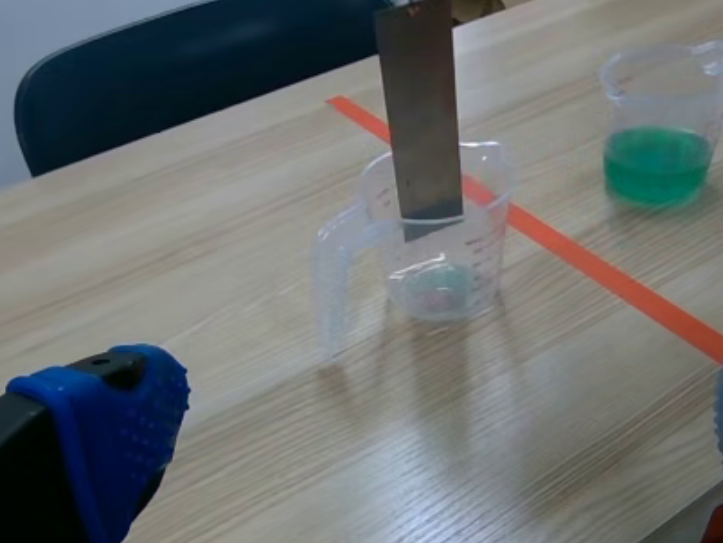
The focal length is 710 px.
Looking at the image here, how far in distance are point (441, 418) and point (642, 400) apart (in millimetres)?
110

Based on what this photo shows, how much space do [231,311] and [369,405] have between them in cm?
13.5

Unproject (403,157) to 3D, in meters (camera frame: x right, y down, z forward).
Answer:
(0.023, -0.061, 0.390)

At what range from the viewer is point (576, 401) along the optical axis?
0.378 meters

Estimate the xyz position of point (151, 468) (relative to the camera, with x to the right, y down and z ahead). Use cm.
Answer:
(-3.0, 2.9, 10.1)

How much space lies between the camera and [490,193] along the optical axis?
437mm

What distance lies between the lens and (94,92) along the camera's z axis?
0.729 meters

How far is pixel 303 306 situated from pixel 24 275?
234 millimetres

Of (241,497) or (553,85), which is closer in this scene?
(241,497)

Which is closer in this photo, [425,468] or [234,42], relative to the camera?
[425,468]

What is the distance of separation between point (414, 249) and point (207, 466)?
0.547ft

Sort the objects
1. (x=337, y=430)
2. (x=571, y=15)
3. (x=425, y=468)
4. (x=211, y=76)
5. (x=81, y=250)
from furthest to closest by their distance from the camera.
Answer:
(x=571, y=15)
(x=211, y=76)
(x=81, y=250)
(x=337, y=430)
(x=425, y=468)

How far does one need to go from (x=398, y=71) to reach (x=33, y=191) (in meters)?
0.438

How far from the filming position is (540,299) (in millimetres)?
450

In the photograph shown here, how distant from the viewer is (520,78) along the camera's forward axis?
2.352ft

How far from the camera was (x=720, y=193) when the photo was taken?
514mm

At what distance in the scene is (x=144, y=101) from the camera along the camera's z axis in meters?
0.751

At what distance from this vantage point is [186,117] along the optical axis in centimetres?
76.8

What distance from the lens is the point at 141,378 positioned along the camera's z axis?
3.91 inches

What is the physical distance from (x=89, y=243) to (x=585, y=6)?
620mm

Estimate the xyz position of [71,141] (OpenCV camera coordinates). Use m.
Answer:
(-0.280, -0.124, 0.712)

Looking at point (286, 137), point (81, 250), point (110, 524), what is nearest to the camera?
point (110, 524)

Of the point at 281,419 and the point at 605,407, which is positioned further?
the point at 281,419
